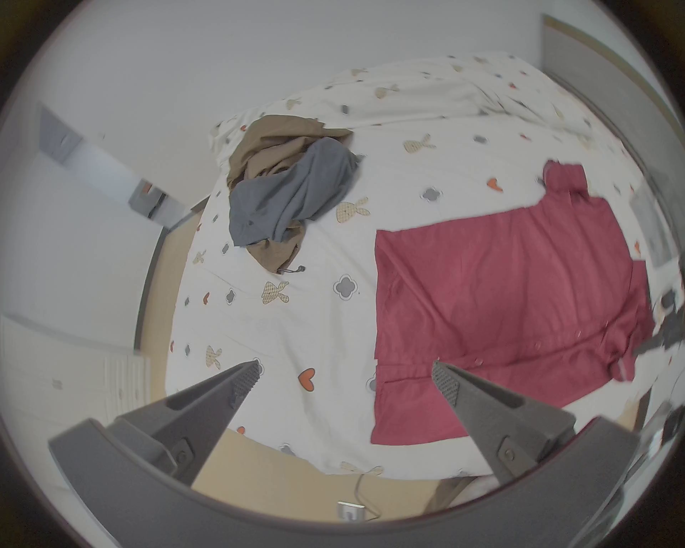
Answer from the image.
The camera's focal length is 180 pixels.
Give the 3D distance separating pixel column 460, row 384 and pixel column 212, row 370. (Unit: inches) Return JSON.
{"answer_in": 22.7}
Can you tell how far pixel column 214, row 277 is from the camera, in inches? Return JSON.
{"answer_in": 20.5}
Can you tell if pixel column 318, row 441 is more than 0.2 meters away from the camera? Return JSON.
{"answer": true}
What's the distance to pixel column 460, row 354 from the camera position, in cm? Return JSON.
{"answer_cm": 23.6}
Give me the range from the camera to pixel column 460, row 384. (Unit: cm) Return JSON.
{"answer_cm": 6.4}
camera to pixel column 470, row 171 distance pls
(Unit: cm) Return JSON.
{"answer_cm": 32.8}
